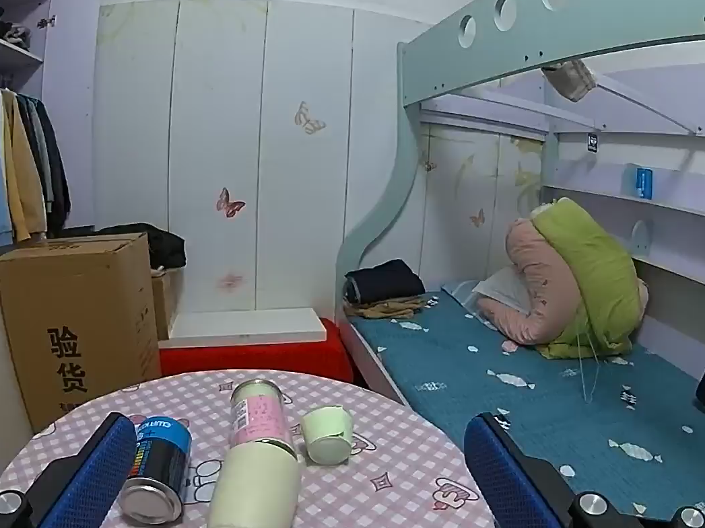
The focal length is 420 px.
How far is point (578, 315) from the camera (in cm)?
127.3
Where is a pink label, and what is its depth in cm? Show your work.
Position in the image: (259, 418)
Edges: (233, 420), (286, 421)
Apparent span = √((286 − 233)² + (421 − 420)²) = 53 px
Actual span ≈ 6.0 cm
Depth = focal length × actual span / apparent span = 420 × 6.0 / 53 = 47.5 cm
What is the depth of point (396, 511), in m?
0.380
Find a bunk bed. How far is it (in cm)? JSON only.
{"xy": [603, 405], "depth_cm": 99.4}
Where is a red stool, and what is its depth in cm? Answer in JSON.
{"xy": [260, 355], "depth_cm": 157.6}
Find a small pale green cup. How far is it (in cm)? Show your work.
Position in the image: (328, 436)
Edges: (304, 441), (353, 430)
Apparent span = √((353 − 304)² + (441 − 430)²) = 50 px
Actual span ≈ 5.6 cm
Depth = focal length × actual span / apparent span = 420 × 5.6 / 50 = 47.0 cm
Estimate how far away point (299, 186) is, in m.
1.818
